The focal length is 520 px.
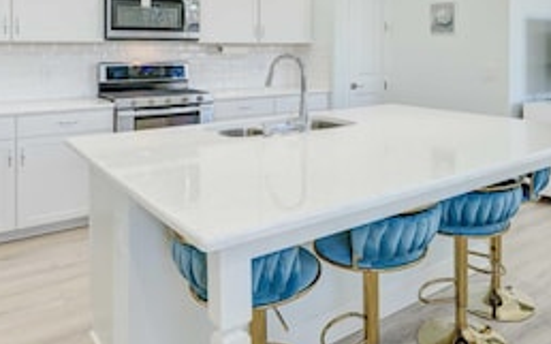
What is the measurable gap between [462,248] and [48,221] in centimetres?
288

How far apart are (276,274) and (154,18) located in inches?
127

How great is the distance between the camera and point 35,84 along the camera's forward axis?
14.0 ft

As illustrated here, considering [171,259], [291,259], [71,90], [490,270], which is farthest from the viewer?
[71,90]

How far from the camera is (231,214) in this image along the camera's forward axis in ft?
4.37

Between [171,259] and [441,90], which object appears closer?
[171,259]

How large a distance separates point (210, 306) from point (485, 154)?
1141mm

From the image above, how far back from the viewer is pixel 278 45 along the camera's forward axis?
17.2 feet

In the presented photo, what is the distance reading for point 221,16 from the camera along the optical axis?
15.1 feet

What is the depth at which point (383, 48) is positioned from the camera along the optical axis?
17.0ft

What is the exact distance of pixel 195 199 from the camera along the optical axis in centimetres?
146

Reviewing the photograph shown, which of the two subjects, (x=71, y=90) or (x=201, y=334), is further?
(x=71, y=90)

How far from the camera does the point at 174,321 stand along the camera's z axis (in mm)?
2026

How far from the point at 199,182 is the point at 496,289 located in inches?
67.0

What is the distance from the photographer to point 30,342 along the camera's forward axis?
2.67m

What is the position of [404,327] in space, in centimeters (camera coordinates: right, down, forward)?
(63, 70, 255)

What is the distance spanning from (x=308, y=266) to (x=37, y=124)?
2695 millimetres

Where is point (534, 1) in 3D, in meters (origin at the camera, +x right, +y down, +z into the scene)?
(2.29, -1.48, 4.11)

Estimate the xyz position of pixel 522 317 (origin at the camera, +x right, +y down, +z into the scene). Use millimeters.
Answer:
(1194, 679, 2516)

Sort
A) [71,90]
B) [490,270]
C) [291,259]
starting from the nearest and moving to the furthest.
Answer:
[291,259] < [490,270] < [71,90]

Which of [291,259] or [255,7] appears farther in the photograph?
[255,7]

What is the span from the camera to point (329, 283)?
2.42 metres

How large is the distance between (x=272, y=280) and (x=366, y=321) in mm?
521
